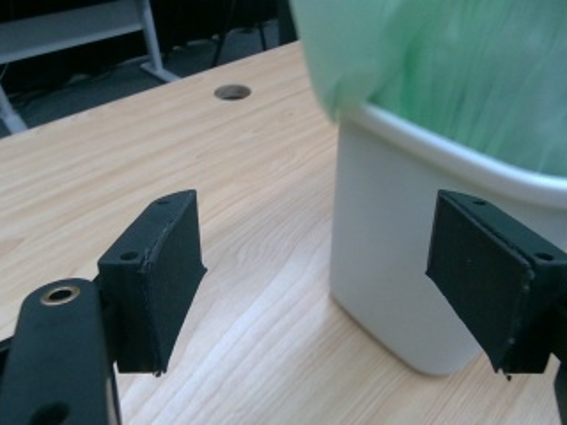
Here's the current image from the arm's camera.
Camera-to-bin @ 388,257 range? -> ~7.8 inches.
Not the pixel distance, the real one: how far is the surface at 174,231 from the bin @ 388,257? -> ~5.5 inches.
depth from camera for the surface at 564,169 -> ~5.7 inches.
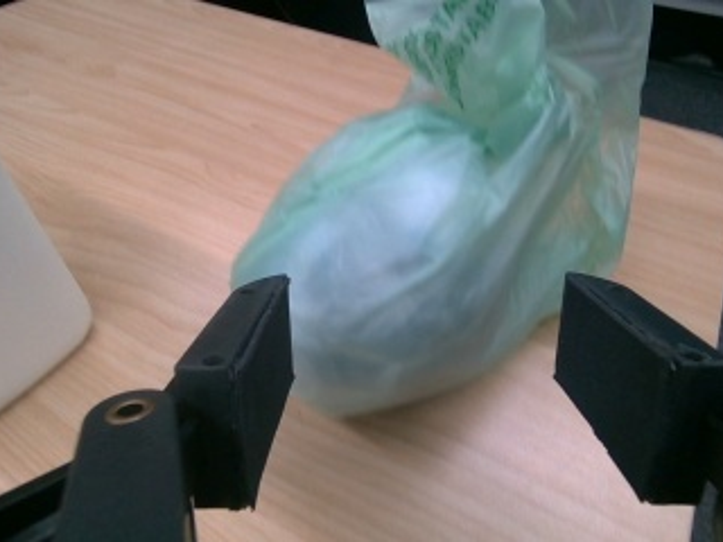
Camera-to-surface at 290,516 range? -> ~8.7 inches.
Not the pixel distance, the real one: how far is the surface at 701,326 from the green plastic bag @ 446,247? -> ~8.1 inches.
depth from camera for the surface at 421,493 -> ~8.9 inches.
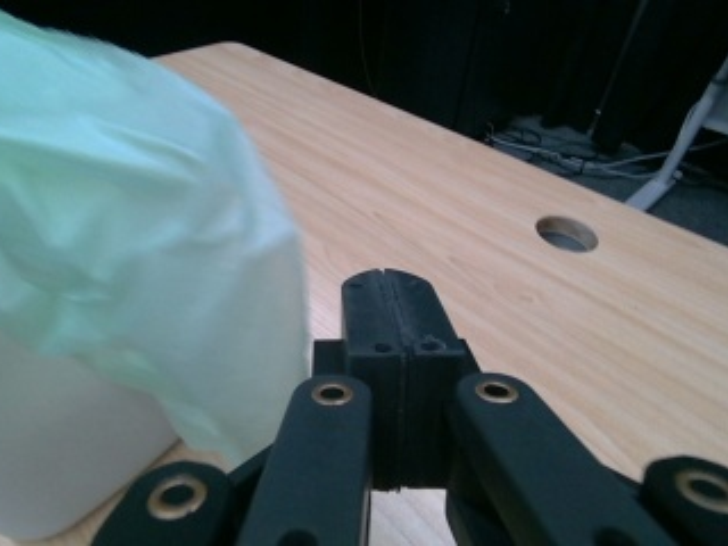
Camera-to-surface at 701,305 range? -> ~14.1 inches.
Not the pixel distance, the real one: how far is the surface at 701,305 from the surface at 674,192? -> ~67.3 inches.
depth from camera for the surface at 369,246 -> ~14.7 inches.
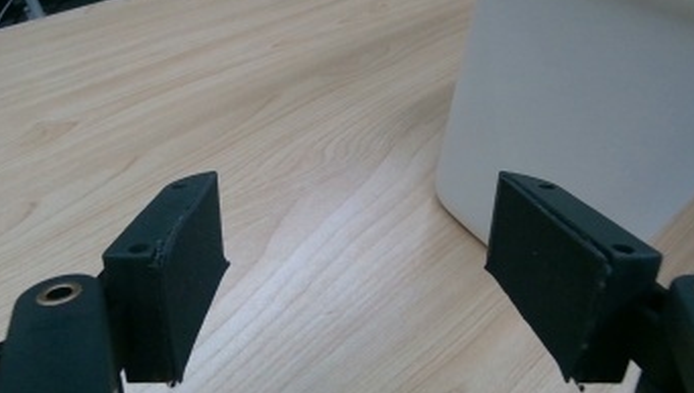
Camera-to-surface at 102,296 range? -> ~2.6 inches.
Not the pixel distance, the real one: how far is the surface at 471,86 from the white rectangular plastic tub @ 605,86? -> ~2.3 inches.
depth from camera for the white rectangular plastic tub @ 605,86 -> ~6.2 inches.
